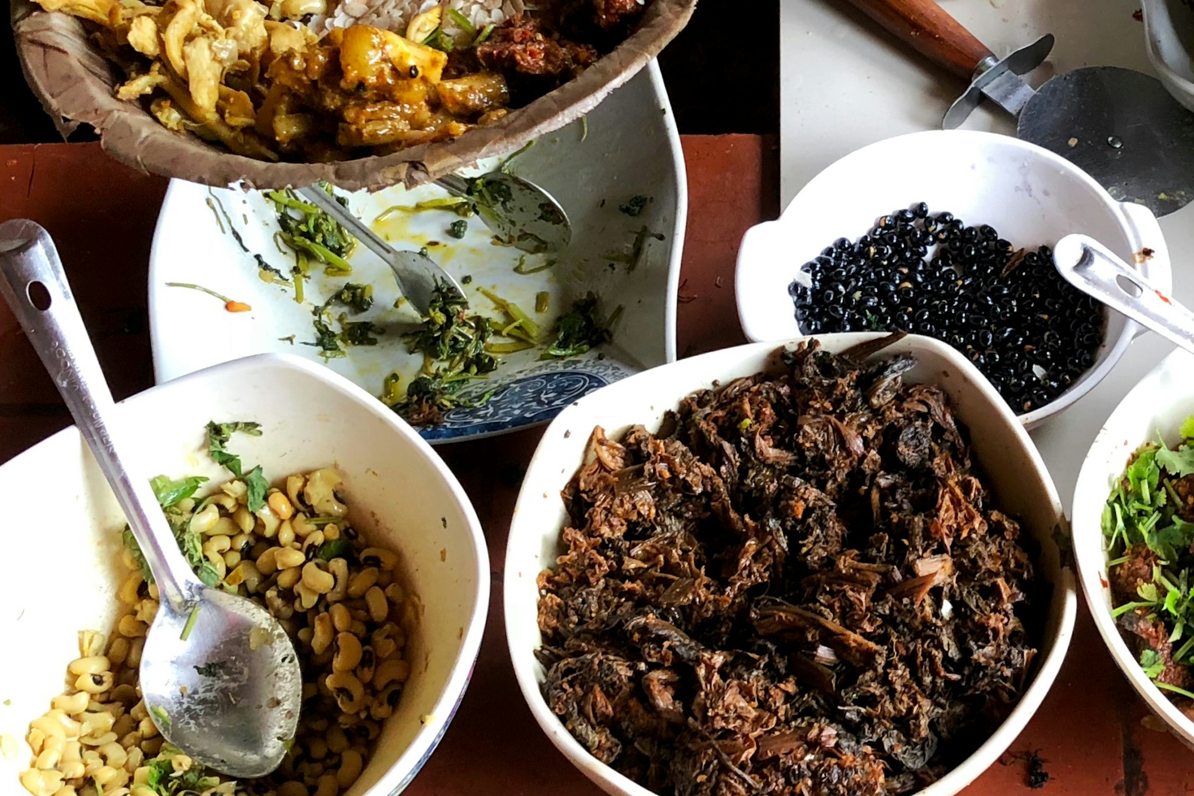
Q: I need the actual distance from the white bowl at (73, 566) to the dark dried greens at (789, 595), not the on-screen one. Measure in mm.
A: Roughly 262 mm.
